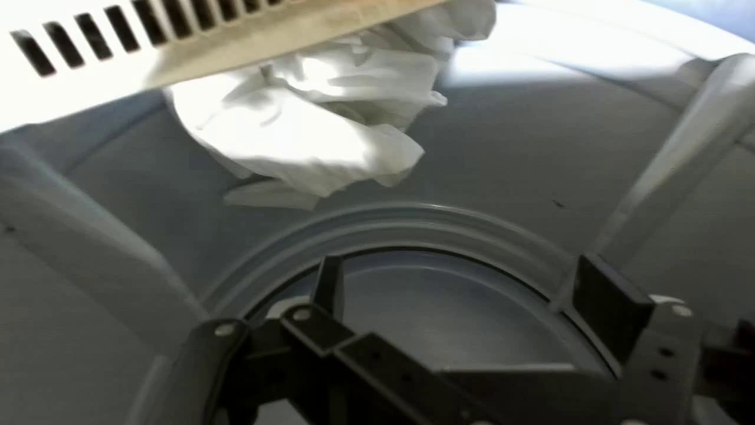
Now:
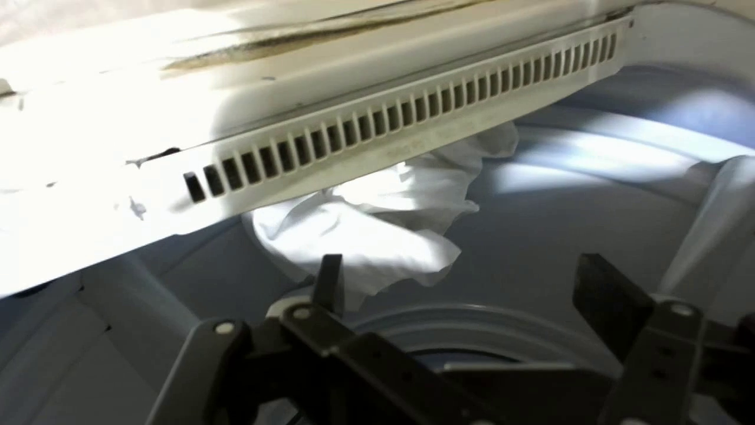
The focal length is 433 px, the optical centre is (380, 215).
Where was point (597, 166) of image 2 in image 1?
[581, 58]
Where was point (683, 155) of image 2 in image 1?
[679, 49]
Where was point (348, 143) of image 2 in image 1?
[269, 1]
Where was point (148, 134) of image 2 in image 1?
out of view
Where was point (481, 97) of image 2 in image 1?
out of view
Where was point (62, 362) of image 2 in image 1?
out of view
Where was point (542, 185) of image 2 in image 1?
[518, 78]
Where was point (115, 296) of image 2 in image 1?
[7, 193]
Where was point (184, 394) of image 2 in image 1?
on the gripper
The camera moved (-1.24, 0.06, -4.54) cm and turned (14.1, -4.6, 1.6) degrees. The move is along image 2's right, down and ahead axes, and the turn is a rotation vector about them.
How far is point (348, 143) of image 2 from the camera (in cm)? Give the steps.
Match in image 1: (269, 1)
Lens distortion: small
Corrected for the turn = (269, 1) rotated by (-14.1, 4.6, -1.6) degrees = (309, 126)
Disparity in x = 309 - 348 = -39 px
Pixels from centre = 309 - 380 = -71 px
Depth = (focal length · move right - pixels from centre · move ahead) / disparity = (433 · (-1.24) - (-71) · (-4.54)) / (-39) = (-536.92 - 322.34) / (-39) = -859.26 / (-39) = 22.0 cm
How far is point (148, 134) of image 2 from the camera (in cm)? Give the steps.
Match in image 1: out of view, so can't triangulate
Estimated depth ≈ 17.6 cm
